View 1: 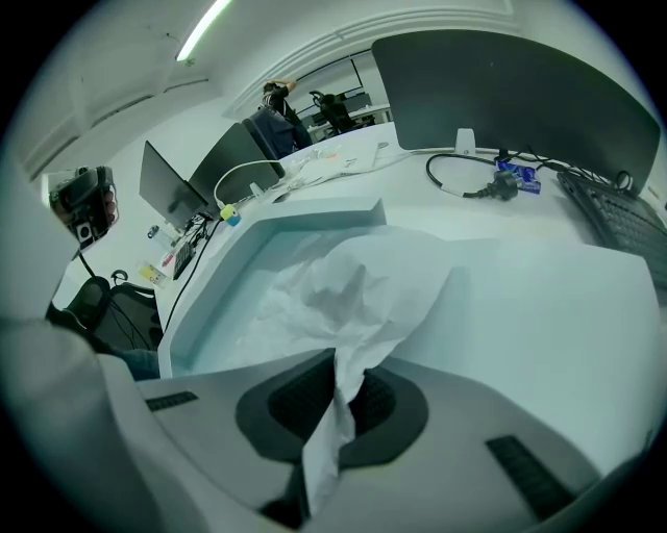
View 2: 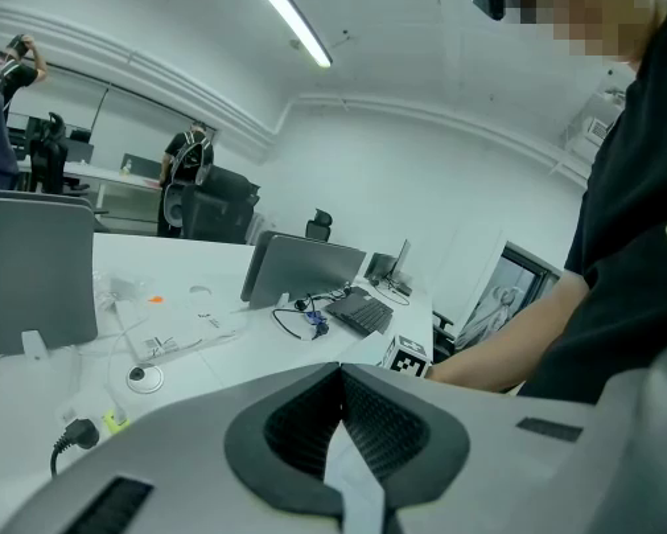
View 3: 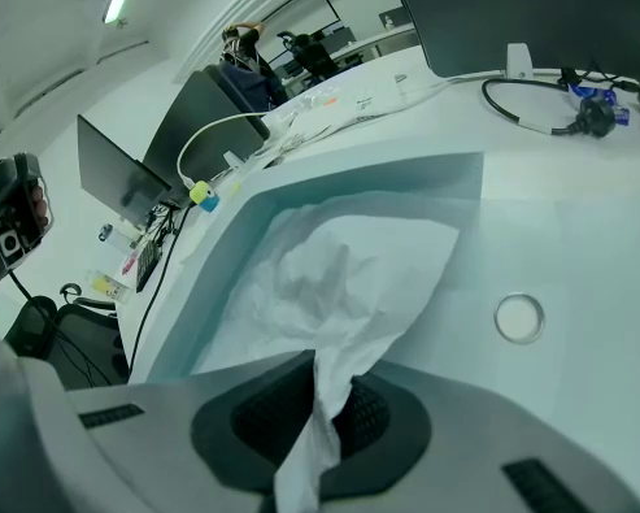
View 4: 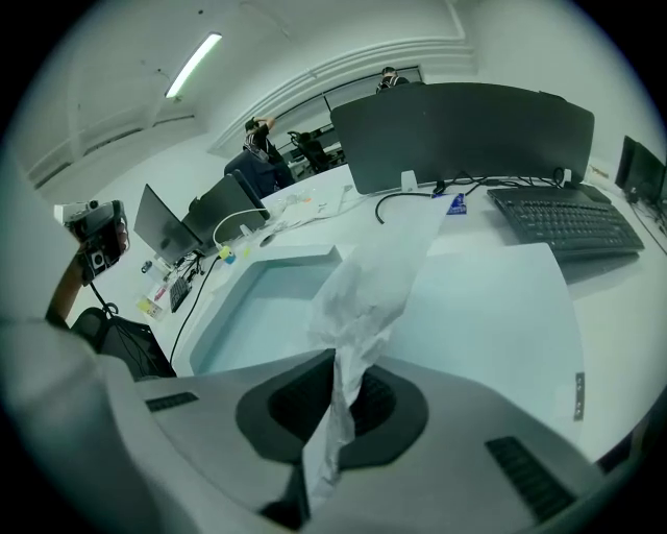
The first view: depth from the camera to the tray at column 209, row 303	20.5 centimetres
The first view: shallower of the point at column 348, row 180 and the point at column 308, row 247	the point at column 308, row 247
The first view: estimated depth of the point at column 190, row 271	44.7 centimetres
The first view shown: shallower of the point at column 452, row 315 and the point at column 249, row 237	the point at column 452, row 315
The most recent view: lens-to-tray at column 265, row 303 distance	29.5 centimetres
